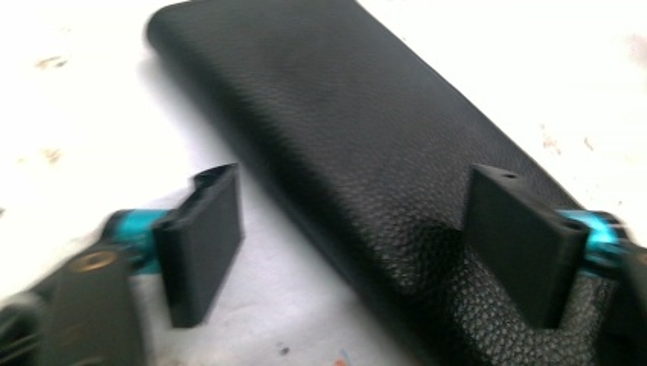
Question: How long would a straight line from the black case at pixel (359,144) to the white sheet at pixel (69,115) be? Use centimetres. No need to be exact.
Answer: 9 cm

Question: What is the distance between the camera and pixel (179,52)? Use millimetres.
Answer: 105 mm

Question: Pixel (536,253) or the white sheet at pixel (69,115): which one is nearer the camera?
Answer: pixel (536,253)

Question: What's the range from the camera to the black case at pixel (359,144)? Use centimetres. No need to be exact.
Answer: 10 cm

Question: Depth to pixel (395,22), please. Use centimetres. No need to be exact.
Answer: 19 cm

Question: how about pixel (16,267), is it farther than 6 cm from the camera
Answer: yep

